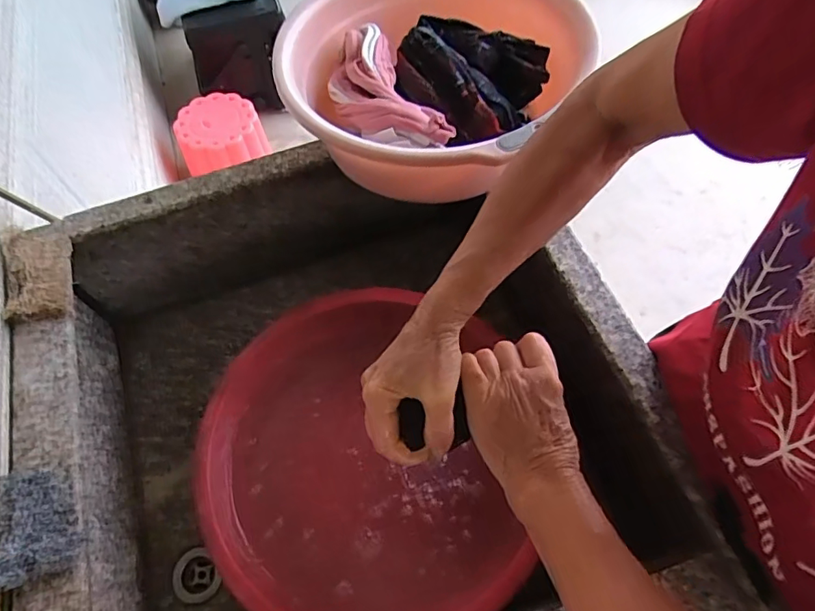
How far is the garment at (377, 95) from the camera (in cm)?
54.4
